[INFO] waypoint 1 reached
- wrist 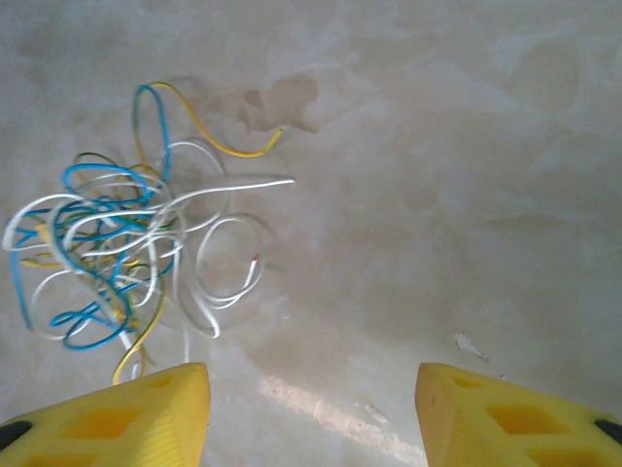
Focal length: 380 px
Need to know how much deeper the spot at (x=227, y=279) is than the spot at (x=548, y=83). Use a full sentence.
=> How much farther the spot at (x=227, y=279) is than the spot at (x=548, y=83) from the camera: 2.0 inches.
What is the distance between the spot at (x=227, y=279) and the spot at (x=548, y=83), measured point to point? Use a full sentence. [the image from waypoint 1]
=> A straight line from the spot at (x=227, y=279) to the spot at (x=548, y=83) would be 5.9 inches long.
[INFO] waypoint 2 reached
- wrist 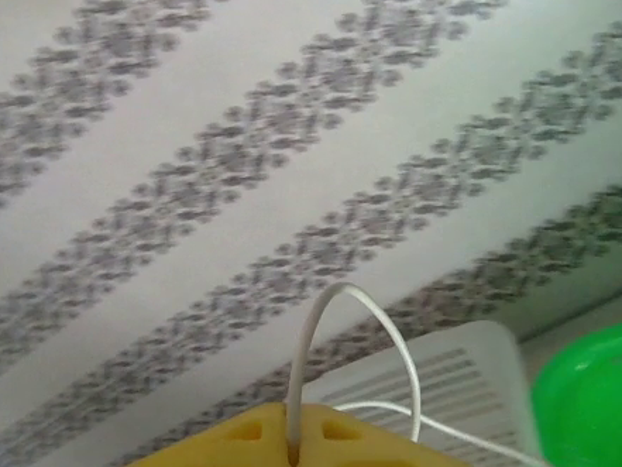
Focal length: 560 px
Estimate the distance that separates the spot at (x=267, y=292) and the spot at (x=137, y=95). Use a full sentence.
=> Measured point to point, the spot at (x=267, y=292) and the spot at (x=137, y=95) are 9.3 inches apart.
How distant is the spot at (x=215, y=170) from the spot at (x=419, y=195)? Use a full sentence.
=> The spot at (x=419, y=195) and the spot at (x=215, y=170) are 7.4 inches apart.
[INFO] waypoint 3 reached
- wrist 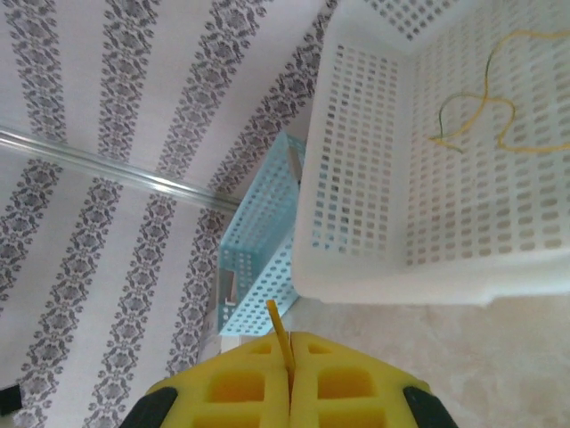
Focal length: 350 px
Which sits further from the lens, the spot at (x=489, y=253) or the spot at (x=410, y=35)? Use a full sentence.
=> Between the spot at (x=489, y=253) and the spot at (x=410, y=35), the one that lies farther from the camera is the spot at (x=410, y=35).
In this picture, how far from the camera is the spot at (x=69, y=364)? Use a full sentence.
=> From the lens, the spot at (x=69, y=364) is about 27.6 inches away.
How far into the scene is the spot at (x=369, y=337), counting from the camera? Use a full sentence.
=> In this image, the depth of the spot at (x=369, y=337) is roughly 14.5 inches.
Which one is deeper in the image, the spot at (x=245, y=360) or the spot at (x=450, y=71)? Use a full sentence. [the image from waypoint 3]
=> Of the pair the spot at (x=450, y=71) and the spot at (x=245, y=360), the one farther out is the spot at (x=450, y=71).
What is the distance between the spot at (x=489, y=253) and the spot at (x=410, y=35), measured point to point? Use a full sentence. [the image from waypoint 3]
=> In the real scene, the spot at (x=489, y=253) and the spot at (x=410, y=35) are separated by 11.0 inches, point to point.
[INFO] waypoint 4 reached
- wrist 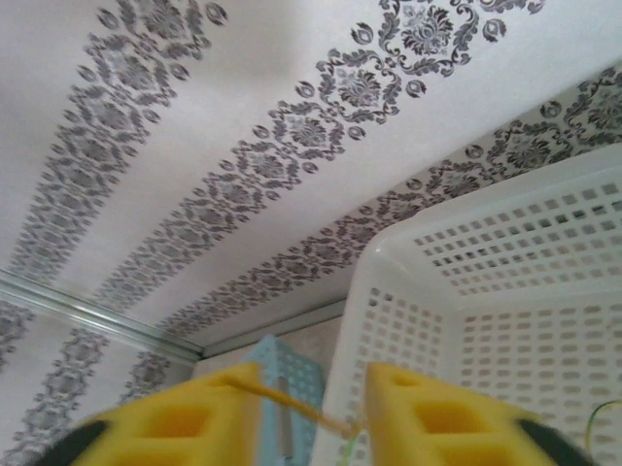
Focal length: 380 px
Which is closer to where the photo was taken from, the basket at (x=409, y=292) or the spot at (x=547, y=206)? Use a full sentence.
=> Comparing the basket at (x=409, y=292) and the spot at (x=547, y=206), the smaller distance from the camera belongs to the spot at (x=547, y=206).
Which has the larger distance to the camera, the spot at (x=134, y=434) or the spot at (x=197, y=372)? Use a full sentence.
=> Of the spot at (x=134, y=434) and the spot at (x=197, y=372), the one sitting further away is the spot at (x=197, y=372).
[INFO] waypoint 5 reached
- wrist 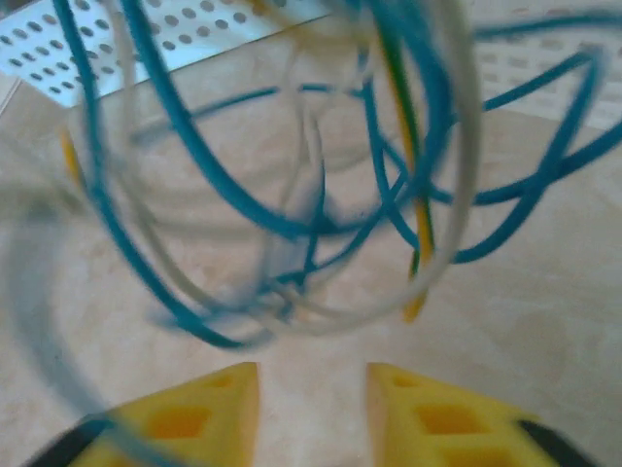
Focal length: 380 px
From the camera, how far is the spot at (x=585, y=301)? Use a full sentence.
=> Seen from the camera, the spot at (x=585, y=301) lies at a depth of 5.5 inches.
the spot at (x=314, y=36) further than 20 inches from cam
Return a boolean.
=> false
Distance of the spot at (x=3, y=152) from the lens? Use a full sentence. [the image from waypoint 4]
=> In camera coordinates, the spot at (x=3, y=152) has a depth of 16.0 inches.
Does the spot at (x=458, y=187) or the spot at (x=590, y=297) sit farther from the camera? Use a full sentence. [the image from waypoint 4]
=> Between the spot at (x=458, y=187) and the spot at (x=590, y=297), the object deeper in the scene is the spot at (x=458, y=187).
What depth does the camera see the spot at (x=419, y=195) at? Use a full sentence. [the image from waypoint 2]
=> The camera depth at the spot at (x=419, y=195) is 20.1 inches.
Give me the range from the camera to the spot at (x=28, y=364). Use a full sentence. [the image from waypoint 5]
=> Along the camera's viewing axis, the spot at (x=28, y=364) is 9.3 inches out.
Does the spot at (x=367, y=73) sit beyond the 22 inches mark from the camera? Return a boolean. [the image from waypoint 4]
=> false
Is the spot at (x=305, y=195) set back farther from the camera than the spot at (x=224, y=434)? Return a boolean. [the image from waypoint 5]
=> true
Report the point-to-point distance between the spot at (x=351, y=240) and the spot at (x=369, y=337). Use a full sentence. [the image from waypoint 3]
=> The straight-line distance between the spot at (x=351, y=240) and the spot at (x=369, y=337) is 4.3 inches.
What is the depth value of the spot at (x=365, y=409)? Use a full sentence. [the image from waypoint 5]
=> In camera coordinates, the spot at (x=365, y=409) has a depth of 6.1 inches.
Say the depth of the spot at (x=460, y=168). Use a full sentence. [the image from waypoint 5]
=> Measured from the camera, the spot at (x=460, y=168) is 7.0 inches away.
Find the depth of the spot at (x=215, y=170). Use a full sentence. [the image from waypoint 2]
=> Seen from the camera, the spot at (x=215, y=170) lies at a depth of 19.5 inches.
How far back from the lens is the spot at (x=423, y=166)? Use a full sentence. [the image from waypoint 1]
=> Seen from the camera, the spot at (x=423, y=166) lies at a depth of 5.7 inches.
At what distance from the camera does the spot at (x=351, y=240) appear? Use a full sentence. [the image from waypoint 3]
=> The distance between the lens and the spot at (x=351, y=240) is 13.7 inches.
